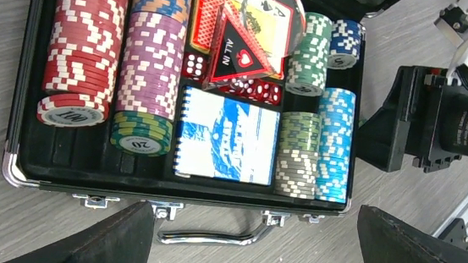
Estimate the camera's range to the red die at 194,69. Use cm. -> 27 cm
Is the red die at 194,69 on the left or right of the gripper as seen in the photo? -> left
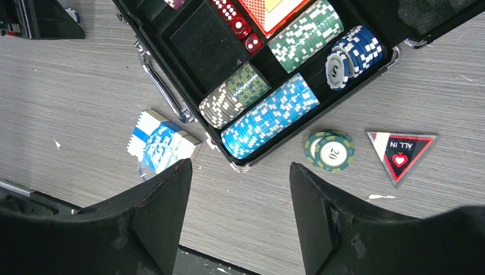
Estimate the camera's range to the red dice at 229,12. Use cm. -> 27 cm
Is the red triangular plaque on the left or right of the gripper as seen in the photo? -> right
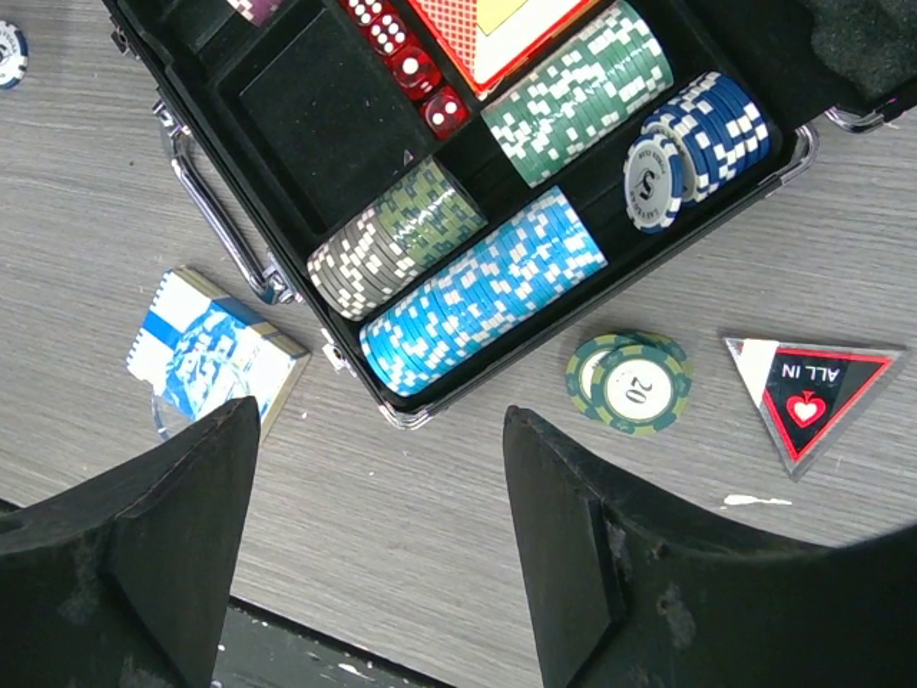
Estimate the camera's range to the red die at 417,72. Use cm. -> 28 cm
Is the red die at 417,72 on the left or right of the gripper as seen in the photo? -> right
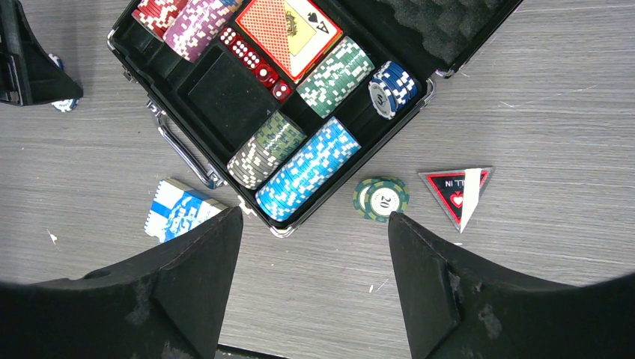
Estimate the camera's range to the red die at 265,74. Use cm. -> 32 cm
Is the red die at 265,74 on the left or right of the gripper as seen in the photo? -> left
